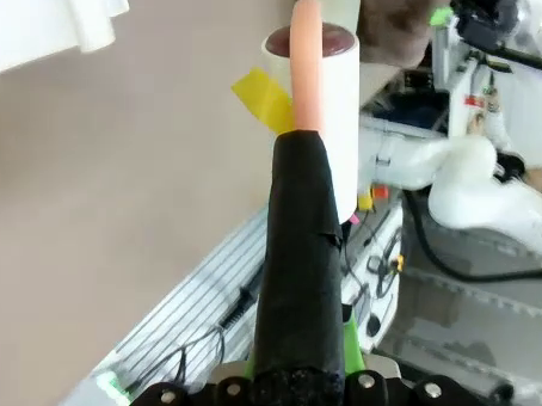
Question: Between point (195,225) and point (414,96), which is nearer the lens? Tell me briefly.
Answer: Point (195,225) is closer.

Question: Quick check: how far is point (51,5) from point (88,128)? Round it. Tell me briefly.
Answer: About 14 cm, straight-line.

Question: From where this photo was taken, how far away is point (51,5)? Round it. Tell me briefly.
Answer: About 26 cm from the camera.

Question: When you look at this photo, can you tell me which of the two, point (91,60) or point (382,308), is positioned farther away from the camera that took it? Tell me briefly.
Answer: Point (382,308), by depth.

Question: In this picture, how far from the camera is point (88,128)? Round it. Tell me briefly.
Answer: Maybe 38 cm.

Question: Let me know the depth of point (13,42). Round it. Tell me briefly.
Answer: That's 27 cm.

Question: How far is point (13,42) away from point (91,60)? Round it. Tell me briefly.
Answer: I get 9 cm.

Question: Point (414,96) from point (382,308), distance? Round it. Tell me briefly.
Answer: Around 134 cm.

